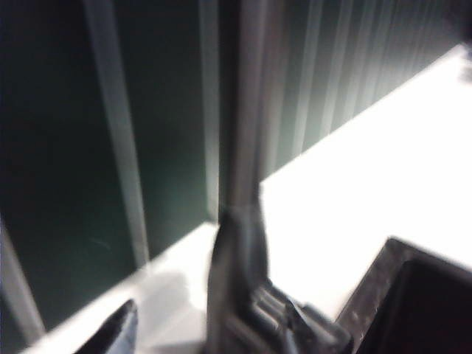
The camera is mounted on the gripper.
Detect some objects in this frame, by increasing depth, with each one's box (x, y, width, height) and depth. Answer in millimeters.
1. black faucet: [206, 0, 146, 354]; 188 mm
2. black sink: [337, 239, 135, 115]; 371 mm

